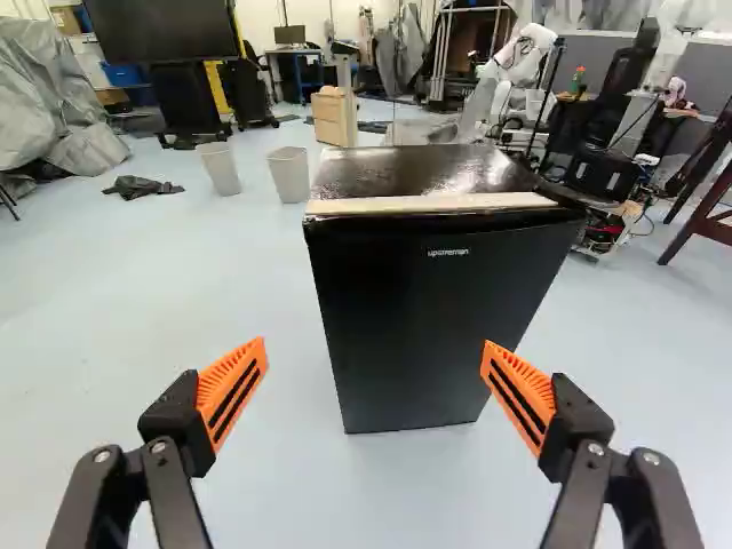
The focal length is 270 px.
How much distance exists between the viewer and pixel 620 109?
1.887m

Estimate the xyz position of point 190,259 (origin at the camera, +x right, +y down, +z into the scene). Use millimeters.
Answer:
(-1195, -165, 1734)

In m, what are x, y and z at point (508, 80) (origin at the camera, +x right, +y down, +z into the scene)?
(1.020, -1.597, 2.112)

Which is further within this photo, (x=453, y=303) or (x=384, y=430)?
(x=384, y=430)

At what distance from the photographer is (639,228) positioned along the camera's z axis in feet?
6.609

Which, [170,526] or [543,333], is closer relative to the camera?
[170,526]

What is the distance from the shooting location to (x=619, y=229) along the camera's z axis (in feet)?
4.972

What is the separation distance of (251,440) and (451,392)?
0.680 m

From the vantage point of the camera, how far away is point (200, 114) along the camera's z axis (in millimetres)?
3619

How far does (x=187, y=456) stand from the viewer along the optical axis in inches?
4.19

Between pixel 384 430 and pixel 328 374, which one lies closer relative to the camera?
pixel 384 430

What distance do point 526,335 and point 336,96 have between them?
3227 millimetres

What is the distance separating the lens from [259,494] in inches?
31.30

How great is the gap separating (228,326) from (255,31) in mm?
7001

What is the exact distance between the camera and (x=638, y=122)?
4.816ft

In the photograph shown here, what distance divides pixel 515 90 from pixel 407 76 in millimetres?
5804

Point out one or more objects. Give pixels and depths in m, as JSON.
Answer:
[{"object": "fridge", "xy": [424, 325], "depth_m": 0.598}, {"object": "floor", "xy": [270, 491], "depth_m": 0.801}, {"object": "pale strip", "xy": [429, 204], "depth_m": 0.475}]

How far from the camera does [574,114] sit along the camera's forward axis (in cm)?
221.0
